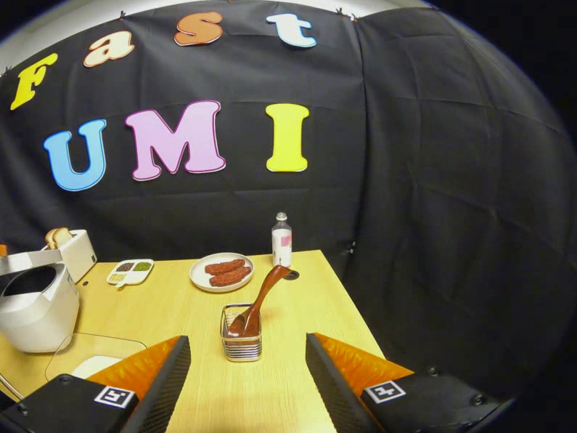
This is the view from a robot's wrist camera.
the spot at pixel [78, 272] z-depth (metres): 0.573
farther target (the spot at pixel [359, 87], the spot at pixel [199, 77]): spot at pixel [359, 87]
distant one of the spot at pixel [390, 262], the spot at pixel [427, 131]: spot at pixel [390, 262]
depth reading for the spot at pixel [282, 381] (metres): 0.324
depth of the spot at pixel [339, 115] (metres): 0.893
